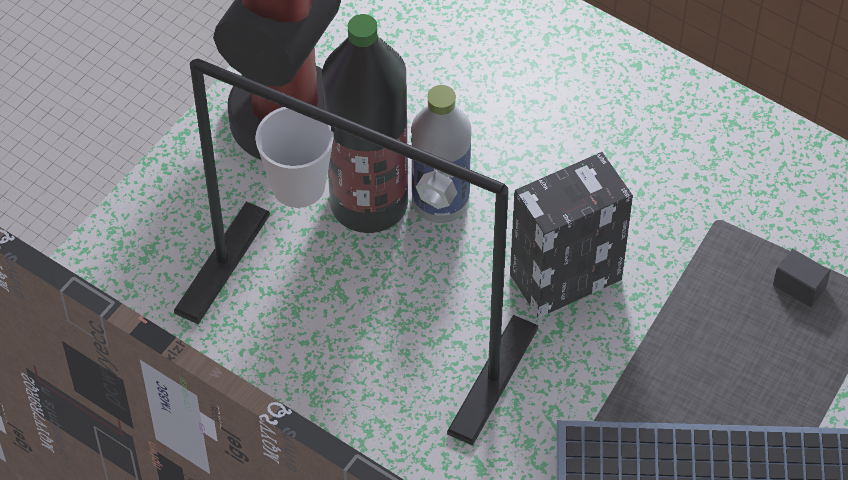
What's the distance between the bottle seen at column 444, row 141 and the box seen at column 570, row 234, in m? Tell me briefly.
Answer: The distance is about 0.2m.
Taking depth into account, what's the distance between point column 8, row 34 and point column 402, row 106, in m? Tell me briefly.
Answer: roughly 1.3m
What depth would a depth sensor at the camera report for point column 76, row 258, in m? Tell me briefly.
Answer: The camera is 2.5m from point column 76, row 258.
